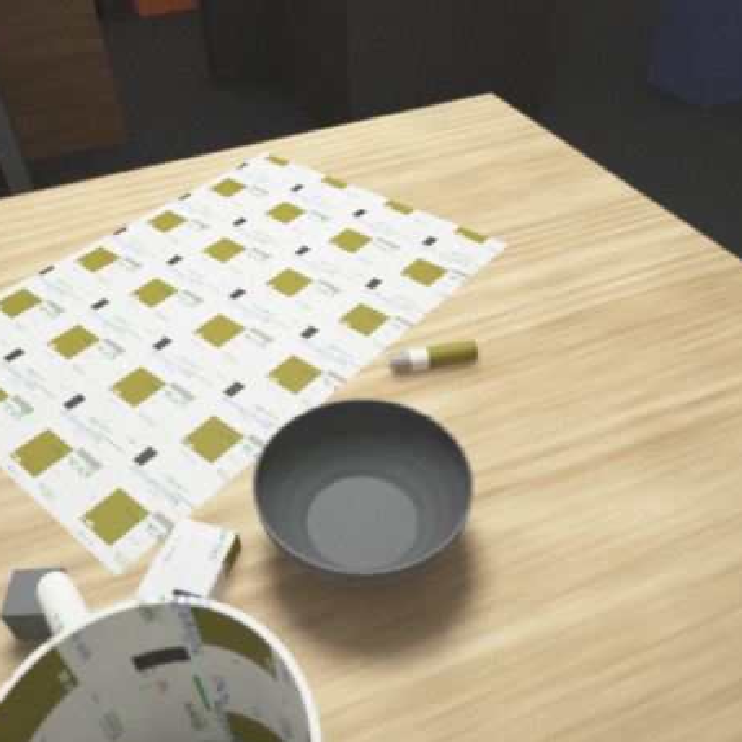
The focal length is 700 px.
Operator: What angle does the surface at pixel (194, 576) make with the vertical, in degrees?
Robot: 90 degrees
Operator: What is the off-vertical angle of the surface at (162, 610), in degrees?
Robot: 1 degree
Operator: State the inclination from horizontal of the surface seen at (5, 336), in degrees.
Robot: 0 degrees
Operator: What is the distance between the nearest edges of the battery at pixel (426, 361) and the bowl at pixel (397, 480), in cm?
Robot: 5.3 cm
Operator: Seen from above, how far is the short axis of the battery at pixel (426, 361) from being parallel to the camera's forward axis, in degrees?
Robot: 14 degrees
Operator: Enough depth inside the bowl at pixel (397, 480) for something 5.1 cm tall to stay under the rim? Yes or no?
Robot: no
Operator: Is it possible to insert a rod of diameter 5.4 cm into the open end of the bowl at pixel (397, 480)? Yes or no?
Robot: yes
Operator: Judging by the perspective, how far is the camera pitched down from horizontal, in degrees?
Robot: 43 degrees
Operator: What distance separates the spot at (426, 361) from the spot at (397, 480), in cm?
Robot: 7.6 cm
